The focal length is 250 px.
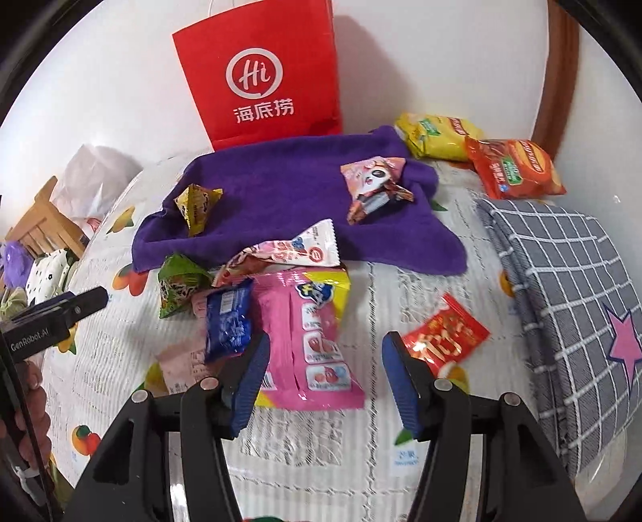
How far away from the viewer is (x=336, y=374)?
5.81 inches

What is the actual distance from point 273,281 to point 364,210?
117 millimetres

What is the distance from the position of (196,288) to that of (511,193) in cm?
40.6

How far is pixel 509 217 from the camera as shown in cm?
21.8

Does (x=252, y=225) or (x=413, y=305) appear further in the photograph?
(x=252, y=225)

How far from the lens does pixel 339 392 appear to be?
0.481 feet

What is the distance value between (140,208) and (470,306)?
52.3 centimetres

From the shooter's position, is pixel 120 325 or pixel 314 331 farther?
pixel 120 325

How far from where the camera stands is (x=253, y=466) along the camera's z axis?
13.8 cm

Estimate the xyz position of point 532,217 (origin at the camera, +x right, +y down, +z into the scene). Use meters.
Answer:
(0.257, -0.069, 0.222)

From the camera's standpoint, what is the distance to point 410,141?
338mm

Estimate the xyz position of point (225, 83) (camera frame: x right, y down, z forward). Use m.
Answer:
(-0.147, -0.277, 0.261)

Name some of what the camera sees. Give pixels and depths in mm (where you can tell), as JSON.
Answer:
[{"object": "white-pink packet", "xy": [289, 253], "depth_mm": 205}, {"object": "purple towel", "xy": [289, 201], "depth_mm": 296}, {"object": "red paper bag", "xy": [265, 76], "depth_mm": 257}, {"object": "grey checked cloth", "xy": [562, 289]}, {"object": "yellow triangular snack", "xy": [197, 207], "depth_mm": 256}, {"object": "small red packet", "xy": [445, 337], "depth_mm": 170}]

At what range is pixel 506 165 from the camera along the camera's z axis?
259mm

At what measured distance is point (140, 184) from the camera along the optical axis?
414 millimetres

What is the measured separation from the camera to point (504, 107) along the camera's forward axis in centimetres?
33.1

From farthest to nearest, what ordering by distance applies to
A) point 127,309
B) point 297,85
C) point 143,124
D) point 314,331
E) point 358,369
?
point 143,124, point 297,85, point 127,309, point 358,369, point 314,331

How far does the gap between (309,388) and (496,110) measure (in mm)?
596
